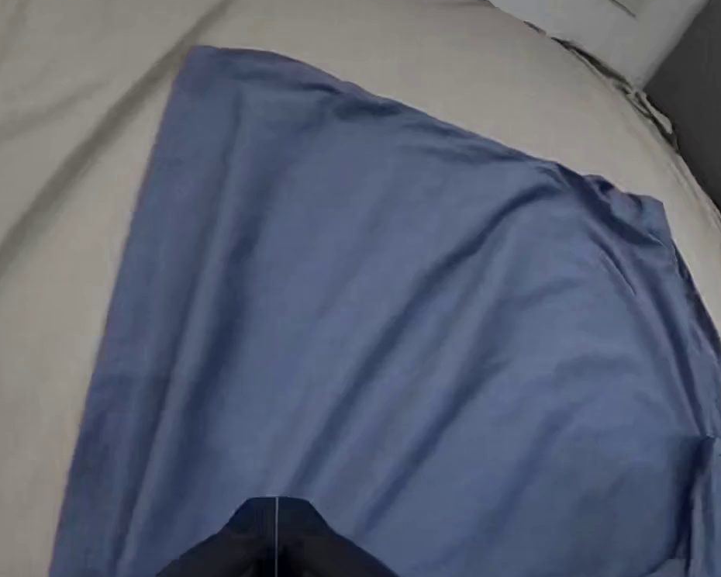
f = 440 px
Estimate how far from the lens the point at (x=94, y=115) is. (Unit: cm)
In camera coordinates, the point at (x=94, y=115) has a depth of 26.8 cm.
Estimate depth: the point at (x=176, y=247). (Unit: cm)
From the lens, the point at (x=176, y=247) is about 23.7 cm away.
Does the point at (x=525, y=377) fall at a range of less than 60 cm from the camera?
Yep
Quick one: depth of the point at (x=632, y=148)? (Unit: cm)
The z-distance from the camera to the point at (x=632, y=148) is 76.1 cm.
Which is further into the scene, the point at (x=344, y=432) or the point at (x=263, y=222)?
Checking the point at (x=344, y=432) against the point at (x=263, y=222), the farther from the camera turns out to be the point at (x=263, y=222).
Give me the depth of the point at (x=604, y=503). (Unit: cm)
From the lens, the point at (x=604, y=503) is about 27.2 cm away.
